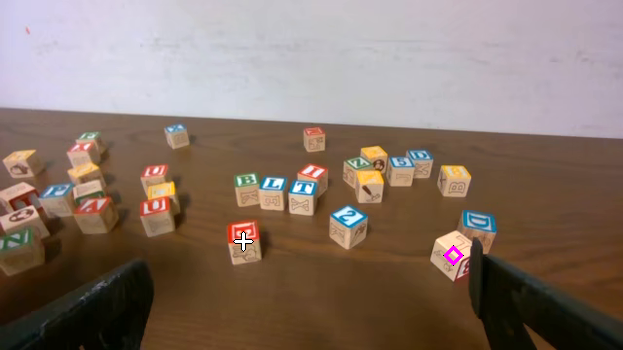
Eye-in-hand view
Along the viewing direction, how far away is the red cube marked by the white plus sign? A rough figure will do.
Roughly 12in
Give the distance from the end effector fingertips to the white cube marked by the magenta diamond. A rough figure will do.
Roughly 9in
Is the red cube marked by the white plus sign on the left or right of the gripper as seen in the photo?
Left
